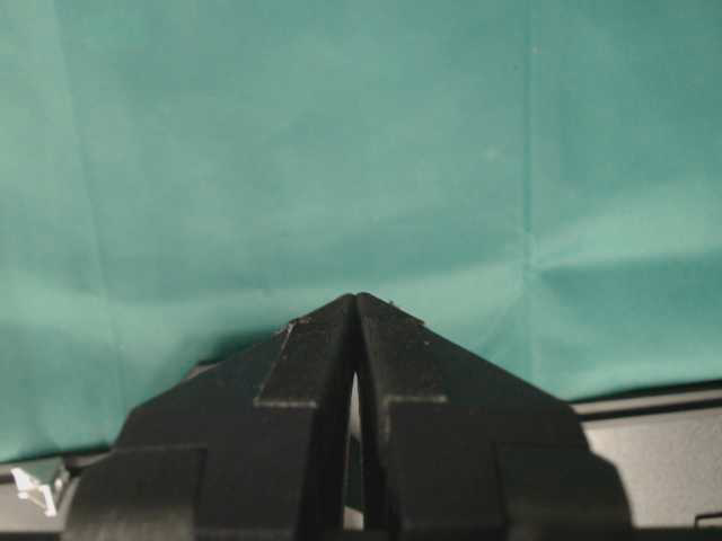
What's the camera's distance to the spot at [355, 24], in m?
Approximately 0.362 meters.
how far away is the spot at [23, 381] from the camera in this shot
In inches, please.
Approximately 16.1 inches.
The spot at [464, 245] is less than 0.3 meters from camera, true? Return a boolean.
False
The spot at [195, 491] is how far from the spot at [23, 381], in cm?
Approximately 37.9 centimeters.
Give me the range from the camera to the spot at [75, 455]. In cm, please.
Approximately 42.5 centimeters.
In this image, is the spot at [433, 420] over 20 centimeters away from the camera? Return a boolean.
False
